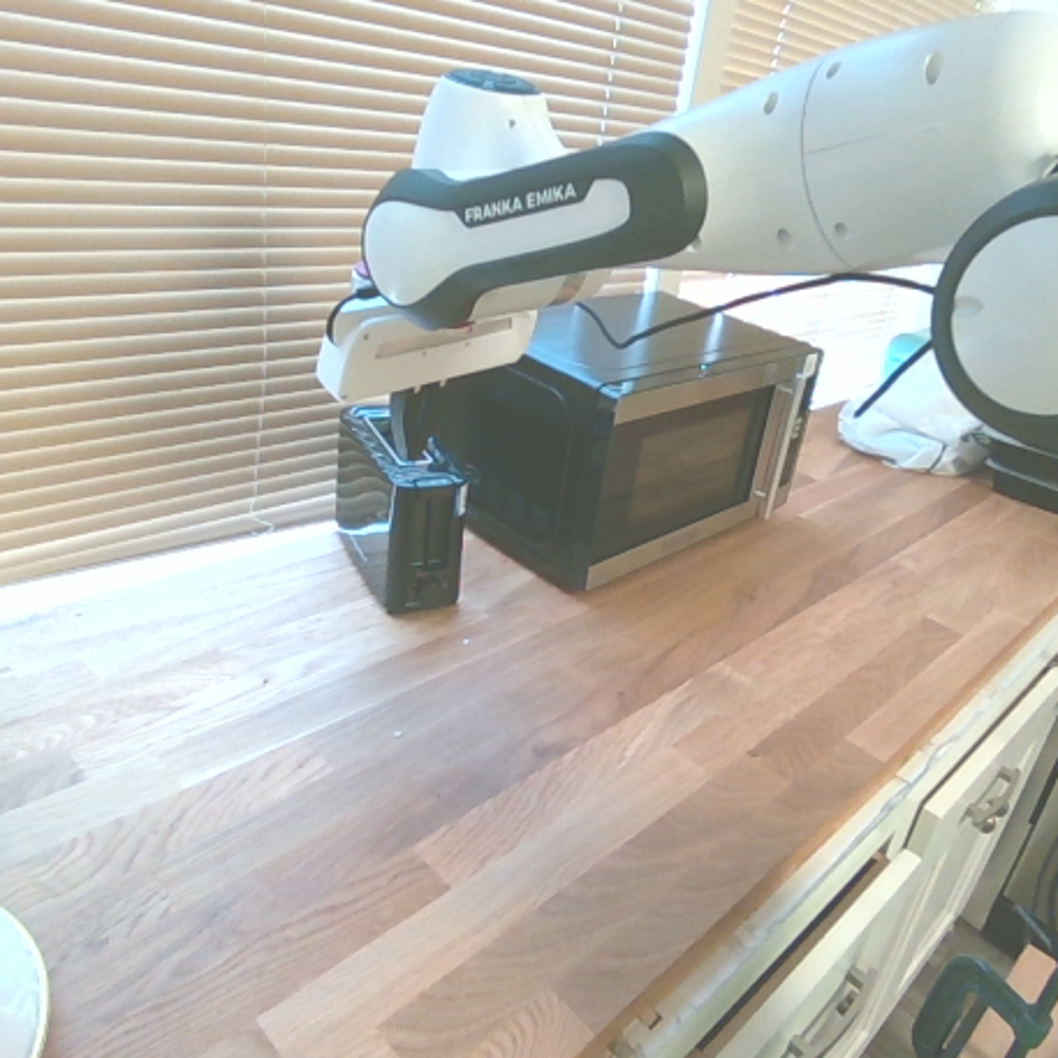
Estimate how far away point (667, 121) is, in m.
0.47
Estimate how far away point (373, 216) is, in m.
0.57
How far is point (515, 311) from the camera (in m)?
0.62
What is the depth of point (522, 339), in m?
0.83
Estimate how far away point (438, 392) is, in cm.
81.2
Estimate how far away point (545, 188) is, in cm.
49.1
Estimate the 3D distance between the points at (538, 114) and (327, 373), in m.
0.25
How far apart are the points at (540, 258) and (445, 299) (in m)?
0.08
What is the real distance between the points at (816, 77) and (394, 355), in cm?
40.8
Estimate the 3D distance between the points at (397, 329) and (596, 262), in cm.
27.4
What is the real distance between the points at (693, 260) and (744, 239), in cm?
3.0
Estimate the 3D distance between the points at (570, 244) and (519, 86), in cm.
20.7
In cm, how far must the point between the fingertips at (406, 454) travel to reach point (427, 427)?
4.2
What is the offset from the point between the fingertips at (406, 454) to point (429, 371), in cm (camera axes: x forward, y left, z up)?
-8.4, -3.7, 6.5
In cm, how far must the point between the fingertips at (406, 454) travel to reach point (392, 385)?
11.7
